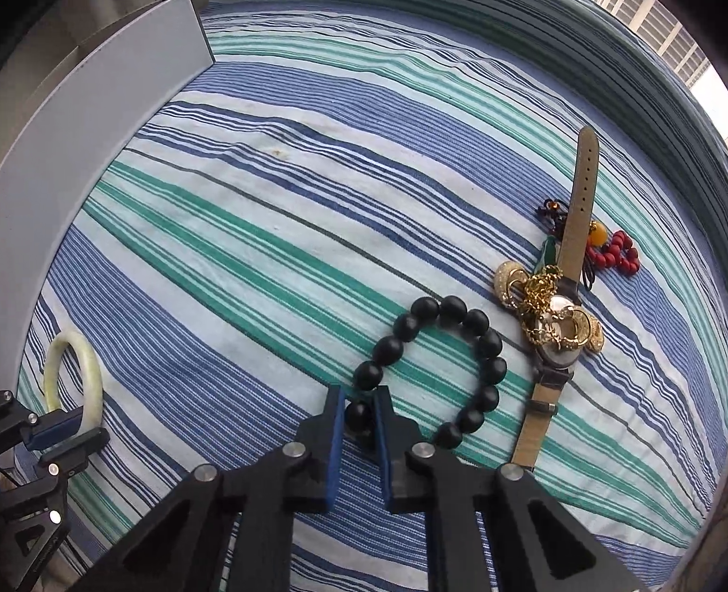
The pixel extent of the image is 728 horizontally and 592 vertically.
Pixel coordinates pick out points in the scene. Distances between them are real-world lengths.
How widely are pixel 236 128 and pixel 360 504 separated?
0.216 meters

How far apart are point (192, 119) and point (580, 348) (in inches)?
10.76

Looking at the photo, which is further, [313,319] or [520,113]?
[520,113]

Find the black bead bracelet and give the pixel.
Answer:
[491,368]

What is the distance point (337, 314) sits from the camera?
0.397 feet

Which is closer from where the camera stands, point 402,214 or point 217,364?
point 217,364

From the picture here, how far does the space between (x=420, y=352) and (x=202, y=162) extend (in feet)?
0.524

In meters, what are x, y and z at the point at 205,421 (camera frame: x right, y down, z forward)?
(-0.072, 0.055, 0.107)

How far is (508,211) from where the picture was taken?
138 millimetres

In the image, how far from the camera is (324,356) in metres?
0.117

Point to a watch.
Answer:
(575, 236)

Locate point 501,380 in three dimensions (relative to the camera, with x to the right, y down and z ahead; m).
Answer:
(0.061, 0.036, 0.113)

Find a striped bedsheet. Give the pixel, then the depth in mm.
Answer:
[277, 255], 126 mm

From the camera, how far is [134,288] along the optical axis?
0.120 meters

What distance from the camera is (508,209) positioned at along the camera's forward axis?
13.8 cm

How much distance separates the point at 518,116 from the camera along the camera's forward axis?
0.527 feet

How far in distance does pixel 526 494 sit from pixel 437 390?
6.5 cm

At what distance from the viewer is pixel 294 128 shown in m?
0.146

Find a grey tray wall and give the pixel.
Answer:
(79, 133)

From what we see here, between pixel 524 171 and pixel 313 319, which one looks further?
pixel 524 171

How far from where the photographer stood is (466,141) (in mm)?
149
